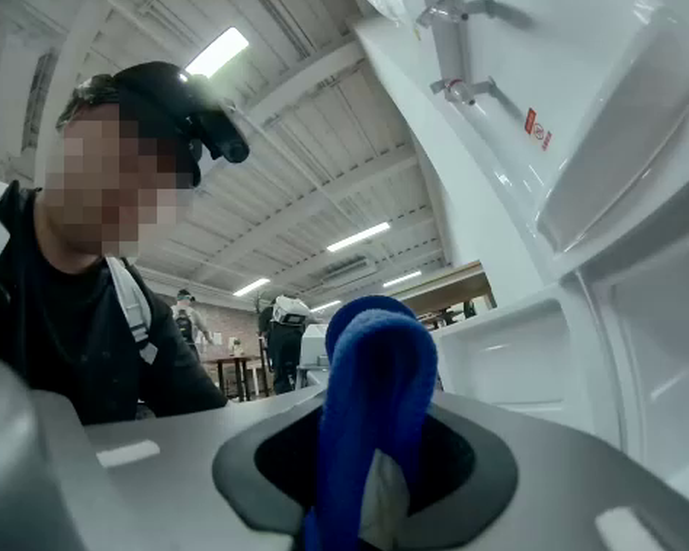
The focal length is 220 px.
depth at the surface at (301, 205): 11 feet
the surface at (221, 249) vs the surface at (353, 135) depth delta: 6 feet
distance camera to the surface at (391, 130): 8 feet
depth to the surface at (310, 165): 9 feet
